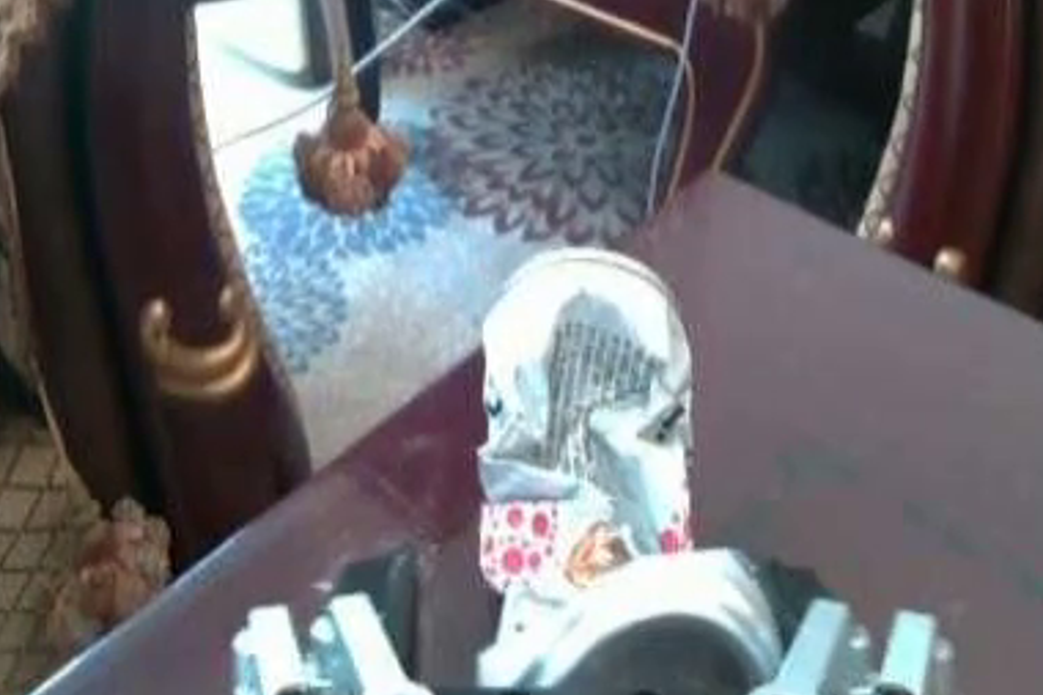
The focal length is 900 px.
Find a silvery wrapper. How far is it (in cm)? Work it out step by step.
Location: (583, 460)
Edge pixels: (489, 425), (690, 425)
Apparent span = 690 - 489 = 201 px
Physical span ~ 4.4 cm
Distance = focal length * physical span / apparent span = 900 * 4.4 / 201 = 19.7 cm
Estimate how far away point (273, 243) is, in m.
1.362
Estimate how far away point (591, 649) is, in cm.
15.5
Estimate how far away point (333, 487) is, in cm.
25.6
